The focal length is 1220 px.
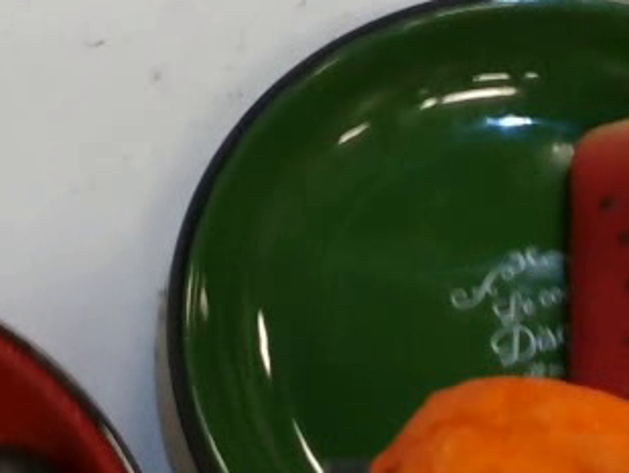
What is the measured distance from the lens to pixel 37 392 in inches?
13.28

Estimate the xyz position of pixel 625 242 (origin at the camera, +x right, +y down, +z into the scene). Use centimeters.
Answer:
(9.3, 0.2, 36.9)

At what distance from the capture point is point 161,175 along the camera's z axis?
0.407m

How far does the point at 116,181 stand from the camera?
16.00 inches

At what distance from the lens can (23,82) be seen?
425 millimetres

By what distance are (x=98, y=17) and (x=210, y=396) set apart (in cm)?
16.0

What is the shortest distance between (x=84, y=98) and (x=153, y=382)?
108 millimetres

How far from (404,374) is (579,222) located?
0.074 m

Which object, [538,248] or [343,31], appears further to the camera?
[343,31]

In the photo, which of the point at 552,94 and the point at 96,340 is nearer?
the point at 96,340

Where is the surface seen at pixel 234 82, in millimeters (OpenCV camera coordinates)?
(-28, -53, 425)

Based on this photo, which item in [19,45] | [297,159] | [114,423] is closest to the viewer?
[114,423]

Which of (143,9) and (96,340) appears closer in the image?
(96,340)

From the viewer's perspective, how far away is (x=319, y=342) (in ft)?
1.237

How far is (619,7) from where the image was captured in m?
0.402

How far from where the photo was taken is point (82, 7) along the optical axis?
0.440m

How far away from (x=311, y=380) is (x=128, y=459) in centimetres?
6.8

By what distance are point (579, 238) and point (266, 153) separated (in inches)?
3.98

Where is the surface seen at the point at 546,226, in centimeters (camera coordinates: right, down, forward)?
(7.5, -0.3, 39.5)

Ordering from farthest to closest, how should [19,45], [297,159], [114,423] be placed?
[19,45] → [297,159] → [114,423]

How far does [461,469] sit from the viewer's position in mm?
167

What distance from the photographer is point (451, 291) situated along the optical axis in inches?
15.19

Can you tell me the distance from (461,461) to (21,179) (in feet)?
0.888
